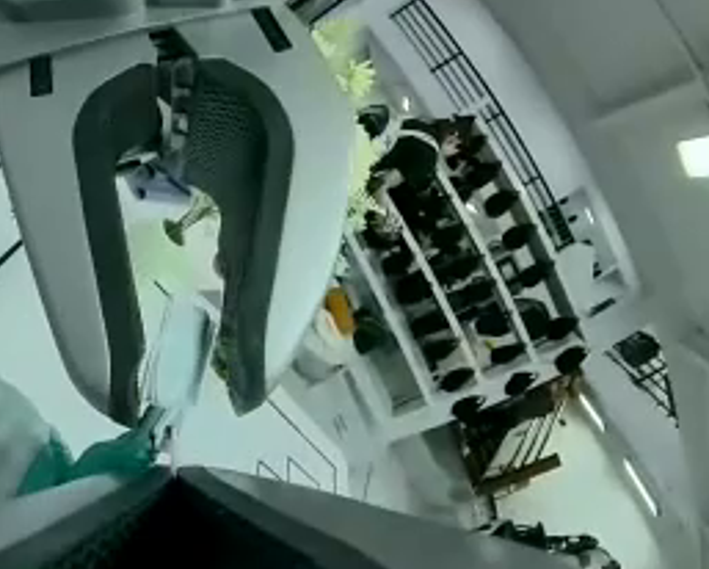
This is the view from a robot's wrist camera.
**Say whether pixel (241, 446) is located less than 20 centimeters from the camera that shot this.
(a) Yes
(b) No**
b

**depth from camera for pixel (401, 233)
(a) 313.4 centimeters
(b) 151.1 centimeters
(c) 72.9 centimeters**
a

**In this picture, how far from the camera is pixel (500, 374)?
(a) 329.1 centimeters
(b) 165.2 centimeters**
a

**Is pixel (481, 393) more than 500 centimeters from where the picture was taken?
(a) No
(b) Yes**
a

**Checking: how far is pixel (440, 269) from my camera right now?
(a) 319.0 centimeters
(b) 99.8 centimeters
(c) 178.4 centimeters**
a

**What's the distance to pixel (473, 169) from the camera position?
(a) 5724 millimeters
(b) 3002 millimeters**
b

